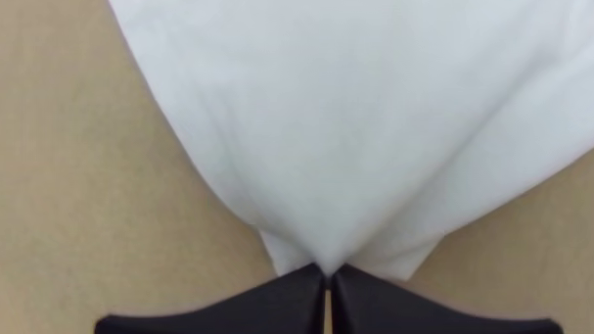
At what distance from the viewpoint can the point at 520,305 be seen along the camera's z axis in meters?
0.14

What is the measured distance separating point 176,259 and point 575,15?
11.42 inches

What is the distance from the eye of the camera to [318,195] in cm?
15.4

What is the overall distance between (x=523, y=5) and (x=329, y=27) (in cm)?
12.6

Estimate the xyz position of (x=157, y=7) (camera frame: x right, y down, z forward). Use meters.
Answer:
(-0.076, -0.085, 0.155)

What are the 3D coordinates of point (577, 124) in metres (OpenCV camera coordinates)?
(0.167, -0.028, 0.150)

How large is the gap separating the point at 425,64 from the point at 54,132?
0.20 m

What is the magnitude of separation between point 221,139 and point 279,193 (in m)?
0.04

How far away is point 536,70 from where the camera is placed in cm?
15.6

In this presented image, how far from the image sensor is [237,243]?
0.15m

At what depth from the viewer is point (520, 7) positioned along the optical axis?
0.16 meters

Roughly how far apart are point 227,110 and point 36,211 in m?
0.13

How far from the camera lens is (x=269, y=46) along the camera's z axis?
152mm

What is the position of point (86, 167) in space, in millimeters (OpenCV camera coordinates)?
(-112, -1, 154)

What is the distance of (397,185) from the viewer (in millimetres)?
152

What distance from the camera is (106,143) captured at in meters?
0.15

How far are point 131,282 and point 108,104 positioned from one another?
0.09 meters

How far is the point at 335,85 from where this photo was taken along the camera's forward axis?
155mm
